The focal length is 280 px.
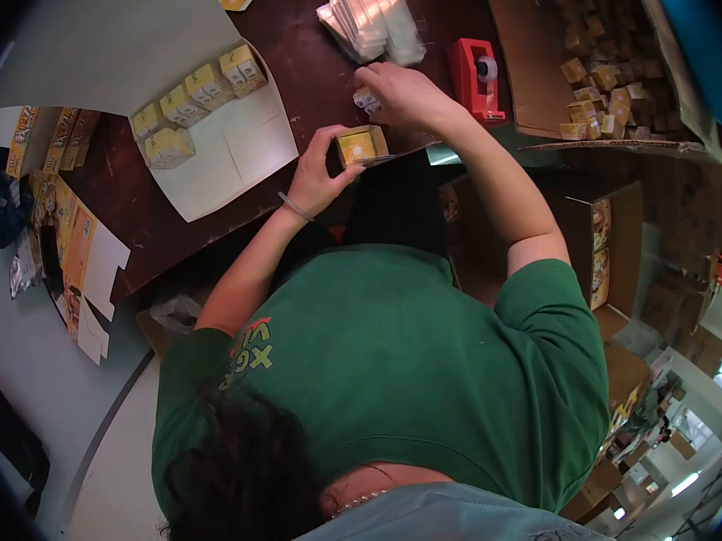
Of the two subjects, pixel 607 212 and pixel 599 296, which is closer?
pixel 607 212

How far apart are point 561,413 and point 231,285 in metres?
0.40

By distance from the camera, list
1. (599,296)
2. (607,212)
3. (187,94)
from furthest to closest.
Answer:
(599,296) > (607,212) > (187,94)

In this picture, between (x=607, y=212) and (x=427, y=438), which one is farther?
(x=607, y=212)

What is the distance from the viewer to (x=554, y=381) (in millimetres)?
164

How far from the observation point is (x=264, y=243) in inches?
14.52

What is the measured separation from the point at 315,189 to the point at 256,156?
0.397 ft

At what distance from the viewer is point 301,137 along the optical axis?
0.38 metres

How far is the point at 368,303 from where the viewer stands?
264 mm

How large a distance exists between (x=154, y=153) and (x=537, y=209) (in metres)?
0.52

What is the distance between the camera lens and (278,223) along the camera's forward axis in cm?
36.9

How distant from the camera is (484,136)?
27.4cm

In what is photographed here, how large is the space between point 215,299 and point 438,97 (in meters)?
0.40

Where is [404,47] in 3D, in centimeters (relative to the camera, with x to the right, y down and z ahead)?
(6.1, -33.1, 30.9)

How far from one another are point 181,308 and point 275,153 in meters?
0.49

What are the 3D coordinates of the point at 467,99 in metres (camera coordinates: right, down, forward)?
(0.165, -0.269, 0.352)

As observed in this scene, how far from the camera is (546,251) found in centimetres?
29.3

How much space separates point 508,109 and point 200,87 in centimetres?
51.1

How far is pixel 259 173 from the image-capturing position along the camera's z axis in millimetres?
379

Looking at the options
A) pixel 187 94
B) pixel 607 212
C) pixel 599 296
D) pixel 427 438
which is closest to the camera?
pixel 427 438

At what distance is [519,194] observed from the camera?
0.937 feet

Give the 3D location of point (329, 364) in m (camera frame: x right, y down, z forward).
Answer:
(-0.026, 0.075, 0.212)
